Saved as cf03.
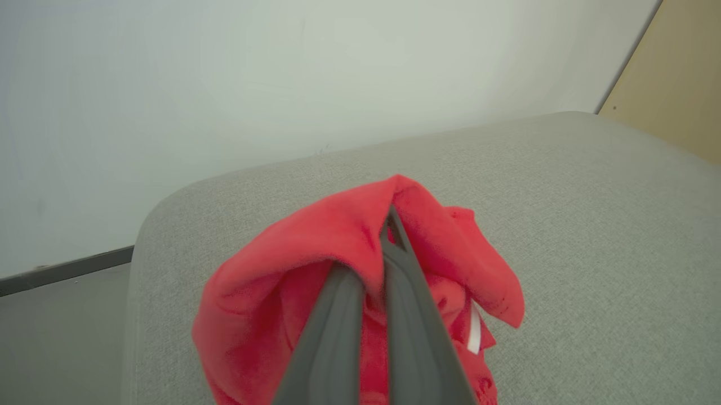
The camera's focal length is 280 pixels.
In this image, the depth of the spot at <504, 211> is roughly 32 cm.
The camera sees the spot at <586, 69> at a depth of 83 cm.
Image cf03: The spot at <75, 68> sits 40 cm from the camera.
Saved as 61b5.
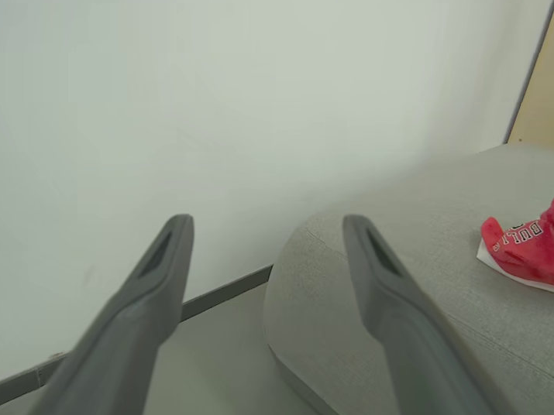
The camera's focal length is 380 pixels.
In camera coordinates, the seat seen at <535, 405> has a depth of 36 cm.
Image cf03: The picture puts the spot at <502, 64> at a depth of 69 cm.
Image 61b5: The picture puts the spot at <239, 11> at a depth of 62 cm.
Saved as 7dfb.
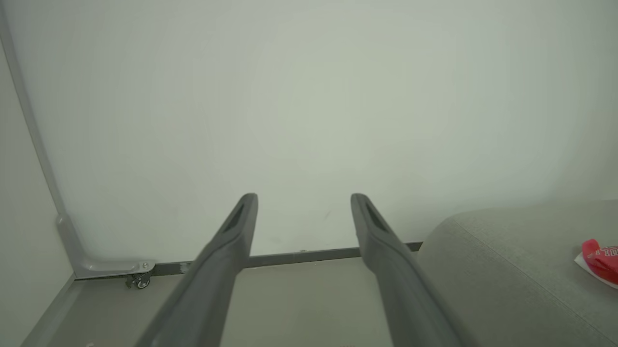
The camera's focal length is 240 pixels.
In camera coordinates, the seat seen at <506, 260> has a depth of 47 cm.
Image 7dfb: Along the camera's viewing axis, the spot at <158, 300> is 65 cm out.
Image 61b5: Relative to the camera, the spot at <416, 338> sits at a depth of 7 cm.
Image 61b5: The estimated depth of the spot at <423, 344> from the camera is 7 cm.
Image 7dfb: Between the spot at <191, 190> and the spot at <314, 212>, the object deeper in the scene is the spot at <314, 212>.
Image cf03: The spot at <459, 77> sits 68 cm from the camera.
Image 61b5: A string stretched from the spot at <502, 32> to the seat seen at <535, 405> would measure 140 cm.
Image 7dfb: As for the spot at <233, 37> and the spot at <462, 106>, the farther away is the spot at <462, 106>.
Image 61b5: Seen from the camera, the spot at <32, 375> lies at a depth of 63 cm.
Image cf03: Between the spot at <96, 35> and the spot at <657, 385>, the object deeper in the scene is the spot at <96, 35>.
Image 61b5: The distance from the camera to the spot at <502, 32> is 133 cm.
